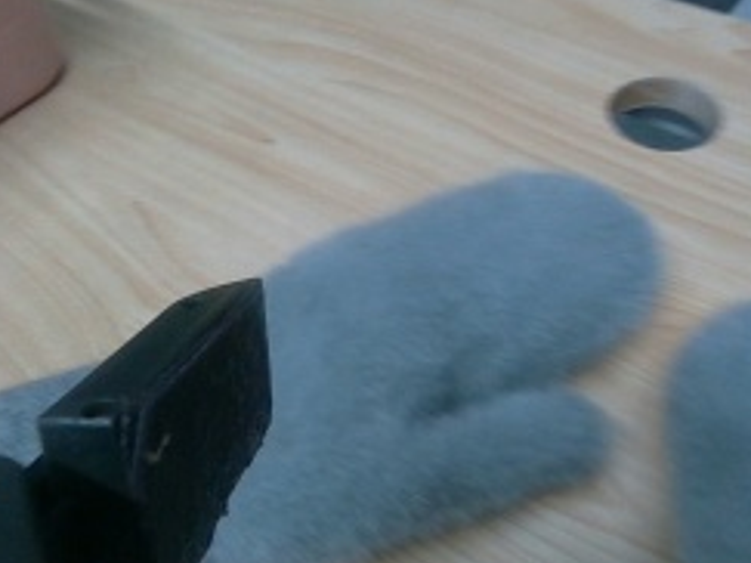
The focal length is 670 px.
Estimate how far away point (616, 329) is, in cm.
21.6
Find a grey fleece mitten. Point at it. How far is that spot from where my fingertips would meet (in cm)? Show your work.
Where the fingertips would meet: pixel (518, 326), depth ≈ 11.2 cm
Grey fleece mitten: pixel (440, 310), depth ≈ 20.4 cm
Ahead = object depth - fingertip depth = 20.4 - 11.2 = 9.2 cm
Right of the fingertips ≈ -1.6 cm
Down from the fingertips ≈ 0.1 cm
Straight-line distance = √(ahead² + right² + down²) = √(9.2² + (-1.6)² + 0.1²) = 9.3 cm
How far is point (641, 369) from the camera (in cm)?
22.4
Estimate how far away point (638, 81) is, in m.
0.313
